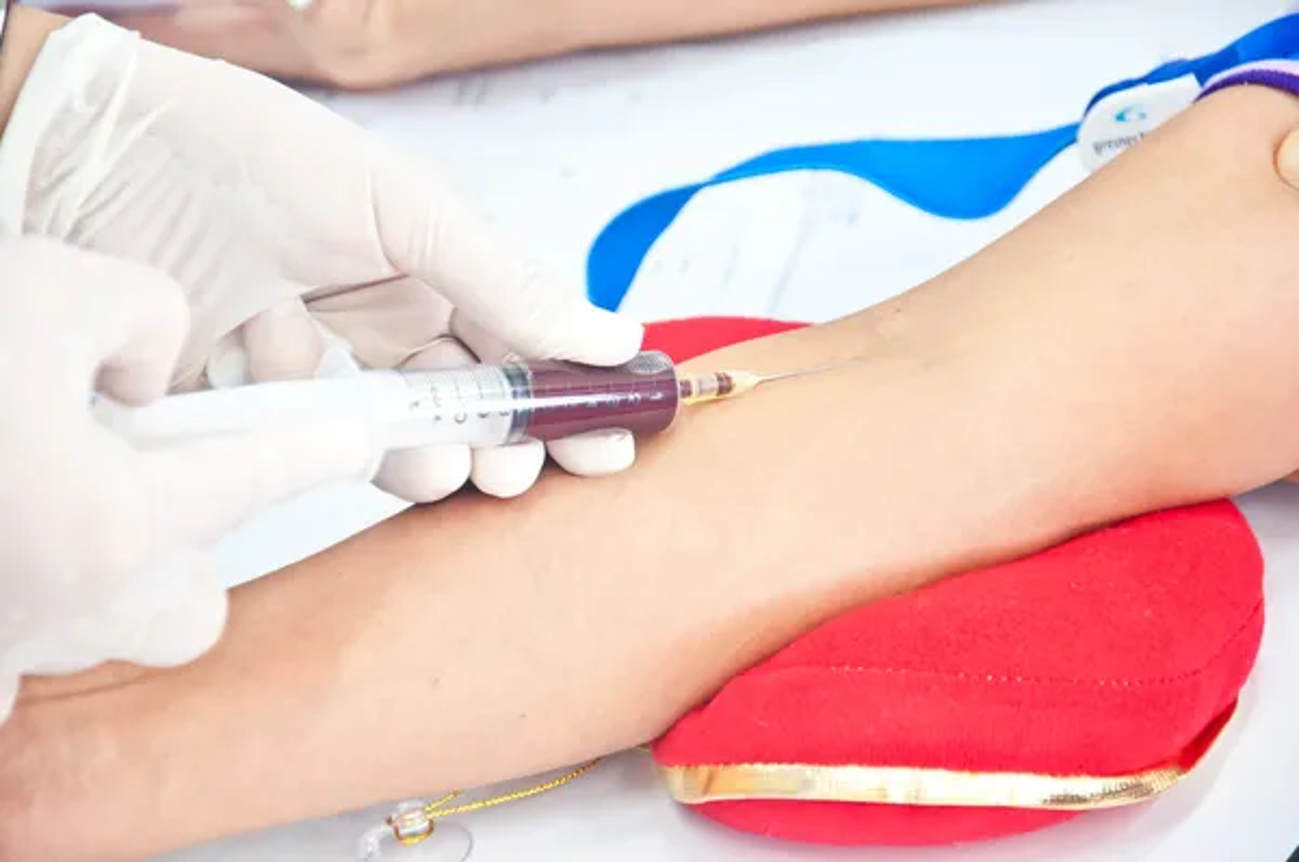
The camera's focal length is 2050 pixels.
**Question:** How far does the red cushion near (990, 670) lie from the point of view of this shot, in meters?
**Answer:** 0.437 meters

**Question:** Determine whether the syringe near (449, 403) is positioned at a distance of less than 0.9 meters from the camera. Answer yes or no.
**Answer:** yes

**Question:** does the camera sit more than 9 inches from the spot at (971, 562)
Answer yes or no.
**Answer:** yes

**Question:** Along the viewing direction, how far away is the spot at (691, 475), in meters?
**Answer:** 0.478 meters

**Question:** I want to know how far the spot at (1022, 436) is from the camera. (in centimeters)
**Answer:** 49.0 centimeters

